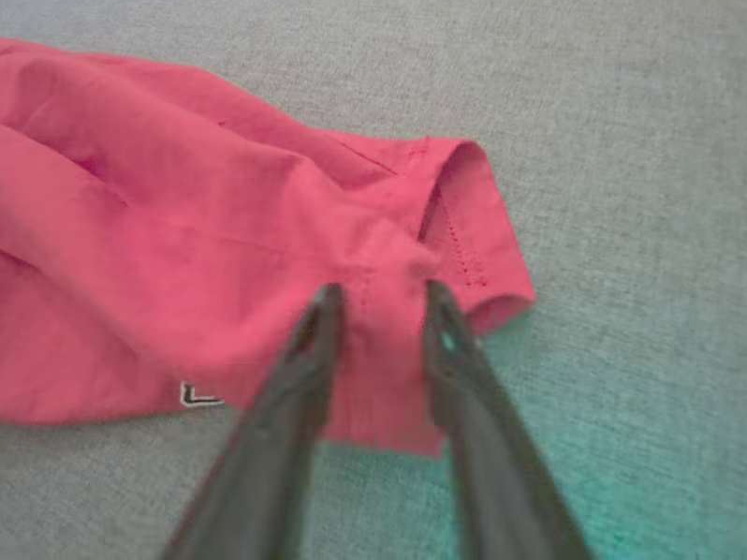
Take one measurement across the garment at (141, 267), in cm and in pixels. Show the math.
Actual size ≈ 11.4 cm
Endpoints: (118, 417), (173, 65)
Apparent size = √((173 − 118)² + (417 − 65)²) = 356 px
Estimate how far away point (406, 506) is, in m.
0.110
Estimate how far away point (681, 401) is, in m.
0.109
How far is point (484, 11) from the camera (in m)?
0.198
